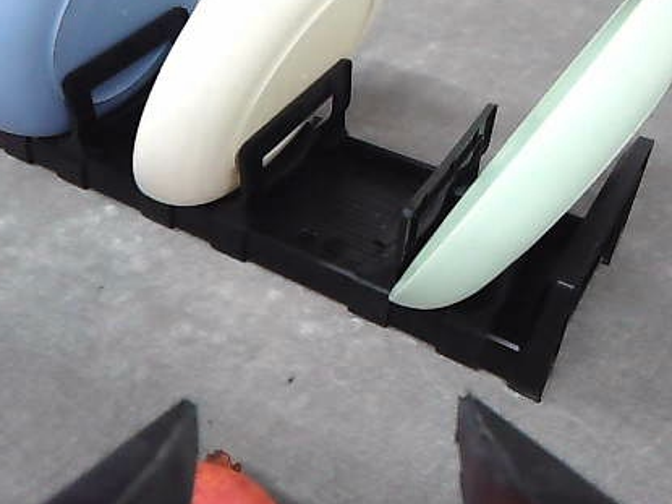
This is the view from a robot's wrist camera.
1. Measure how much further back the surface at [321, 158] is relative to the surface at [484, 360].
10.7 centimetres
